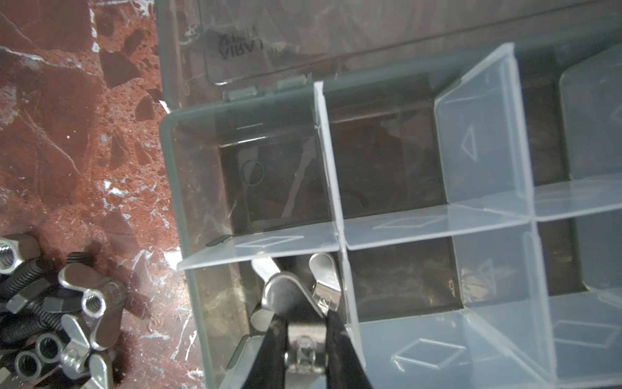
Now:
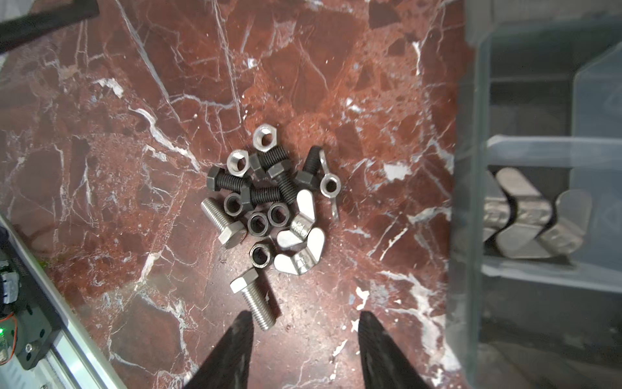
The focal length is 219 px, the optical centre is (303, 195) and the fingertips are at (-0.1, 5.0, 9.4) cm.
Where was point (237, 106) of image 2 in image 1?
out of view
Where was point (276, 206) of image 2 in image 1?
[43, 338]
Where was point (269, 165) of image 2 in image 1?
[10, 294]
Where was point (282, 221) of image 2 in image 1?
[55, 354]
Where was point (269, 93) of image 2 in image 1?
[8, 188]
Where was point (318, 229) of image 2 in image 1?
[95, 355]
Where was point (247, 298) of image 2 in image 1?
out of view
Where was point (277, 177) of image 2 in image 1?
[30, 305]
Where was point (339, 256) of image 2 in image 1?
[143, 367]
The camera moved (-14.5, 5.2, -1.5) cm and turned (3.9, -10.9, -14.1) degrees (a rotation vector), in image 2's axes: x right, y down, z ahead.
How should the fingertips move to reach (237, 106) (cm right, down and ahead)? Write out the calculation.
In image 1: out of view, so can't triangulate
Depth by eye ≈ 22.5 cm
Right of the camera ≈ -6.7 cm
Down from the camera ≈ -8.6 cm
From the fingertips = (right, down, depth) - fingertips = (-6.7, -8.6, 22.5) - (-0.1, 5.0, 9.4) = (-6.6, -13.6, 13.1) cm
If I closed now, would that point be between the fingertips? no
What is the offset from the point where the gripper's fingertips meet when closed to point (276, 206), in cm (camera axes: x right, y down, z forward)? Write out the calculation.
In image 1: (43, 338)
Lens distortion: small
Corrected for the turn = (43, 338) rotated by (-3.9, 10.9, 14.1) degrees = (97, 277)
Shift in x = 97 - 276 = -179 px
Pixels from centre = 97 - 303 = -206 px
Depth = (focal length × move right - pixels from centre × move ahead) / shift = (219 × (-14.5) - (-206) × (-1.5)) / (-179) = (-3175.5 - 309) / (-179) = -3484.5 / (-179) = 19.5 cm
Right of the camera = (x - centre x) × depth / focal length = (276 - 303) × 19.5 / 219 = -2.4 cm
Down from the camera = (y - centre y) × depth / focal length = (206 - 195) × 19.5 / 219 = 1.0 cm
From the fingertips = (right, down, depth) - fingertips = (-2.4, 1.0, 19.5) - (-0.1, 5.0, 9.4) = (-2.3, -4.0, 10.1) cm
If I closed now, would that point be between the fingertips? no
